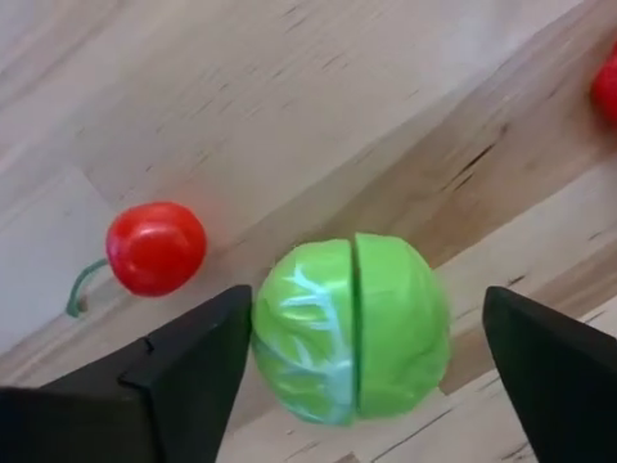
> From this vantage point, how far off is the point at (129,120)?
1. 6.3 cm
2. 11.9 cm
2
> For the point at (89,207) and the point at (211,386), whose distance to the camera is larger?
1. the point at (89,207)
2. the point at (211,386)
1
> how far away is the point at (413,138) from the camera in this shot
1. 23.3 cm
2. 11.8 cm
2
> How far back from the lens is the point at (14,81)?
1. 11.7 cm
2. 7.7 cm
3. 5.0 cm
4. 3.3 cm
1
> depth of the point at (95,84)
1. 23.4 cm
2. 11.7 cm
2
